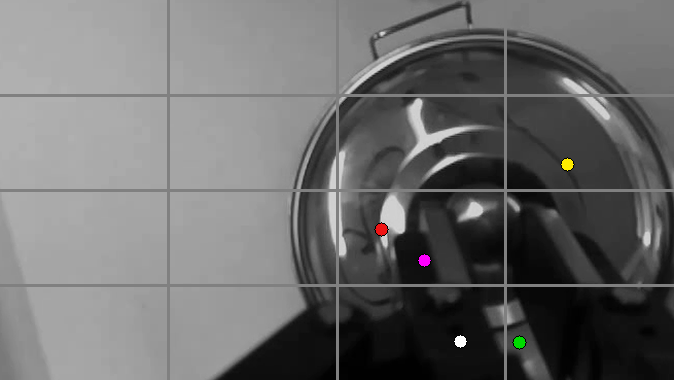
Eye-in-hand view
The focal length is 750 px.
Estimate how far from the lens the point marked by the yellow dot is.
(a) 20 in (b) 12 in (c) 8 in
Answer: c
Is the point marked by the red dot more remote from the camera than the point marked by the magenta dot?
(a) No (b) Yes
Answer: b
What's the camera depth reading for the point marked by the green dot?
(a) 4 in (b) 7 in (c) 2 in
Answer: b
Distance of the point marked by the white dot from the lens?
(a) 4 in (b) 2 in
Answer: a
